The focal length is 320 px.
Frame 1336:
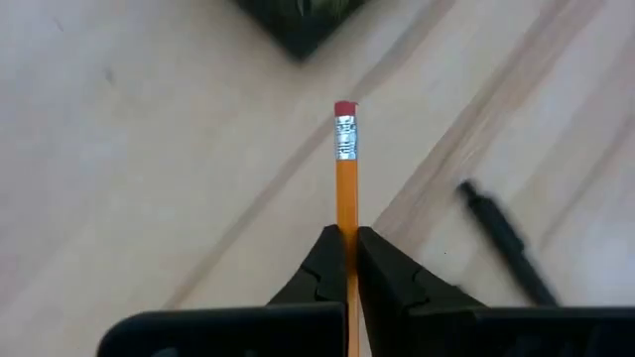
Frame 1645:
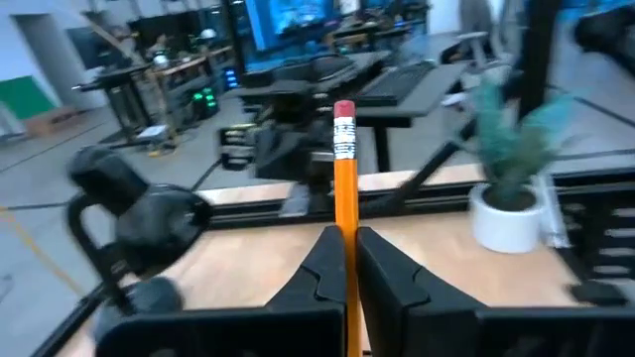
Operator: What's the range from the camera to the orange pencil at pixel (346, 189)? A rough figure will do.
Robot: Approx. 4 in.
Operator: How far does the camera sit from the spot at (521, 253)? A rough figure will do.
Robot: Approx. 19 in.
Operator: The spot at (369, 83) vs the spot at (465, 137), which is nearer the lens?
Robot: The spot at (465, 137).
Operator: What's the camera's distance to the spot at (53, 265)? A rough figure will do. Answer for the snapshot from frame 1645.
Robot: Approx. 89 in.
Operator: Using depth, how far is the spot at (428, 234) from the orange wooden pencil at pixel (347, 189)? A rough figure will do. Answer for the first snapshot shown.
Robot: Approx. 3 in.
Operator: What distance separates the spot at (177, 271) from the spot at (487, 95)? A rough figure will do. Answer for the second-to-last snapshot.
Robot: Approx. 7 in.
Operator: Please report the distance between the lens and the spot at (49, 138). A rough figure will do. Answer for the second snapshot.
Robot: Approx. 202 in.
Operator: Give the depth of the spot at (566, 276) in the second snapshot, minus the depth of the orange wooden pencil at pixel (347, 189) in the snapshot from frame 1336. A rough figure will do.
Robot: 13 in.
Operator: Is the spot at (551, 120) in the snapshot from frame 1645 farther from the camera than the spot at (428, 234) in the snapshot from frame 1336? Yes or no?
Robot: Yes.
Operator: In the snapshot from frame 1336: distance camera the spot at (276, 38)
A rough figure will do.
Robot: Approx. 6 in.
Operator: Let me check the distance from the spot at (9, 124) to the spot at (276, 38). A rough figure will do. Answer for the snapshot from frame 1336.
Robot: Approx. 5 in.
